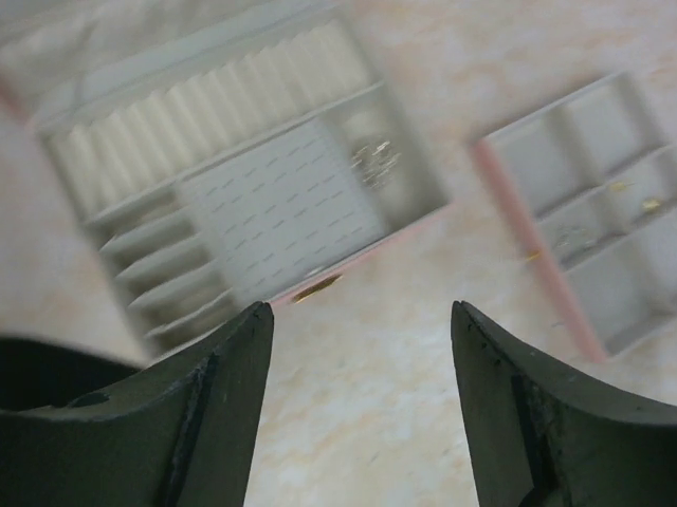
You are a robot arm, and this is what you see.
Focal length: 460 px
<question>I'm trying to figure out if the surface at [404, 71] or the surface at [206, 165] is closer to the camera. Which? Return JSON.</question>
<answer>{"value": "surface at [206, 165]"}</answer>
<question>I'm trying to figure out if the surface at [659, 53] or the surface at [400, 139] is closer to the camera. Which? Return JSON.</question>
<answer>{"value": "surface at [400, 139]"}</answer>
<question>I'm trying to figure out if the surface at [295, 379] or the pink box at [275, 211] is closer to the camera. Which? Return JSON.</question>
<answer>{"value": "pink box at [275, 211]"}</answer>
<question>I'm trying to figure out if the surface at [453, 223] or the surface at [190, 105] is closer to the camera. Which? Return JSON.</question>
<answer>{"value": "surface at [190, 105]"}</answer>
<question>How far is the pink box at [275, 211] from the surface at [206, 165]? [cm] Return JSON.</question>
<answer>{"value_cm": 5.4}</answer>
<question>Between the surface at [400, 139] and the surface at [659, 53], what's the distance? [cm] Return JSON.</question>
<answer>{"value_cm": 32.1}</answer>
